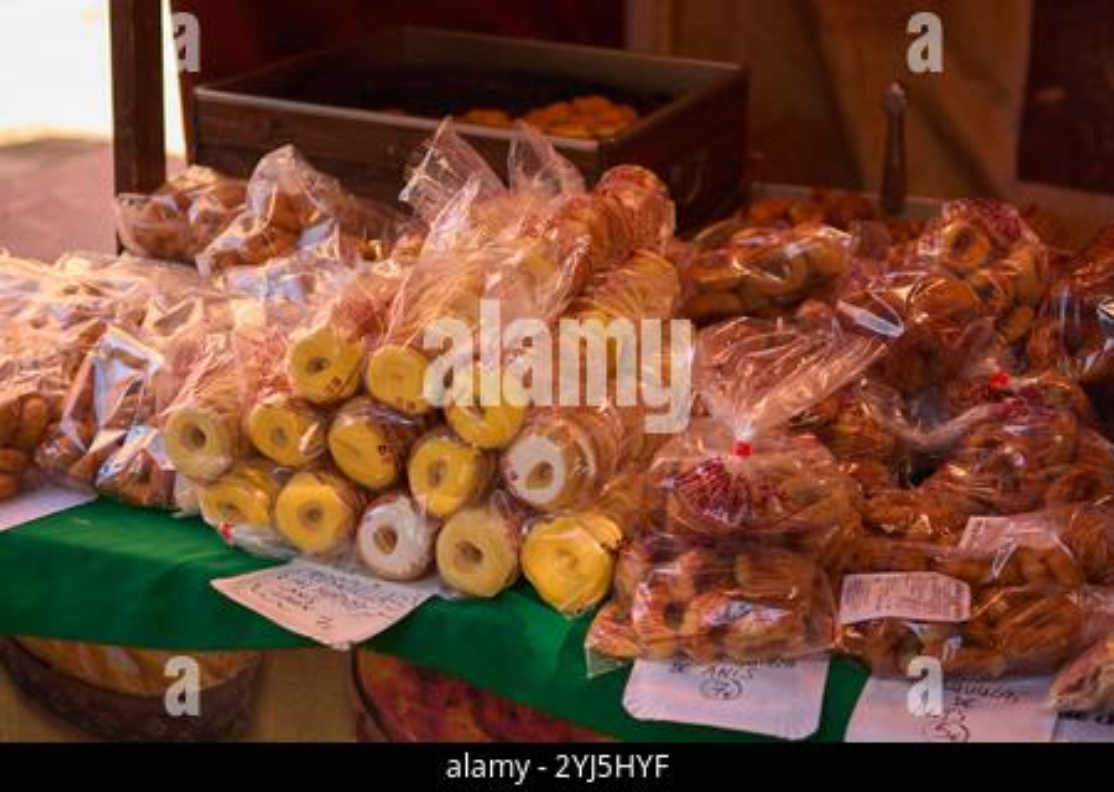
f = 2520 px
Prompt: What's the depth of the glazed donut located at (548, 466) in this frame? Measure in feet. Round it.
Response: 6

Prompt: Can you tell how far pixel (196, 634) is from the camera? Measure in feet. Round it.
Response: 7

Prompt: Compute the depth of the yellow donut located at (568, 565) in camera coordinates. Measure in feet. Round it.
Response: 6

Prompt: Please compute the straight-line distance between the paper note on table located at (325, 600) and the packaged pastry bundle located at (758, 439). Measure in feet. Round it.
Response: 1

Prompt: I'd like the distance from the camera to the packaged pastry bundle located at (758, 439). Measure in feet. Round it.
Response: 6

